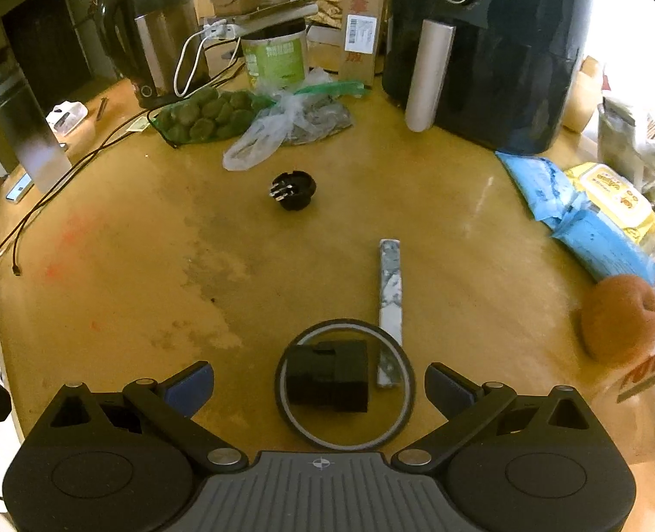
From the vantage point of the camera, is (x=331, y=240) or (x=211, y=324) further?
(x=331, y=240)

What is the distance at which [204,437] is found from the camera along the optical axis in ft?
0.197

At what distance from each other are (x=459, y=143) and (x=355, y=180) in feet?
0.522

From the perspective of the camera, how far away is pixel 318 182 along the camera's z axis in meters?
0.319

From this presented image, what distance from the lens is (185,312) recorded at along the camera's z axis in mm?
239

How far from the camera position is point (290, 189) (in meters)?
0.284

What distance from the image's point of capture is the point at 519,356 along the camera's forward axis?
20.7cm

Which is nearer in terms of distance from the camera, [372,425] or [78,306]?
[372,425]

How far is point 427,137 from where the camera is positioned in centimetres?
36.8

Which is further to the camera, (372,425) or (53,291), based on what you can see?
(53,291)

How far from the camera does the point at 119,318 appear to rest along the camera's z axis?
23.6 centimetres

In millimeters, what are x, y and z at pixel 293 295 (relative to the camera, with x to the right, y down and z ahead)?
(-25, 22, 244)

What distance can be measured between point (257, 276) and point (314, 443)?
0.136 meters

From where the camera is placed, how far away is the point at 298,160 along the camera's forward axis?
342 millimetres

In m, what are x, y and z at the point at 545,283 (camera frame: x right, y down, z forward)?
(0.194, 0.013, 0.242)

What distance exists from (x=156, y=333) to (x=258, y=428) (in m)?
0.113

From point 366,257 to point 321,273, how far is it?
0.128ft

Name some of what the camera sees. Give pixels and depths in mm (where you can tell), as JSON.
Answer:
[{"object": "orange fruit", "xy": [618, 319]}, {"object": "grey patterned bar", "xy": [391, 298], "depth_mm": 228}, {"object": "black round plug", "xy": [292, 189], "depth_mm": 284}, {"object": "thin dark ring", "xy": [286, 412]}, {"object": "black air fryer", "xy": [484, 59], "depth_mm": 270}]
